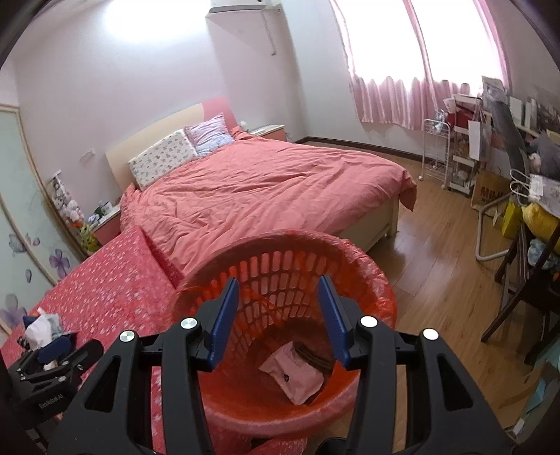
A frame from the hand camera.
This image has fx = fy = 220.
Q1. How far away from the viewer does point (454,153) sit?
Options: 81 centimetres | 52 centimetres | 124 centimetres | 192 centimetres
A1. 124 centimetres

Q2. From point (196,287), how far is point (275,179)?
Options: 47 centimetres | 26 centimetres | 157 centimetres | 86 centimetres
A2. 86 centimetres

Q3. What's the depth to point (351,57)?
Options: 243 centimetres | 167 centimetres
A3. 167 centimetres

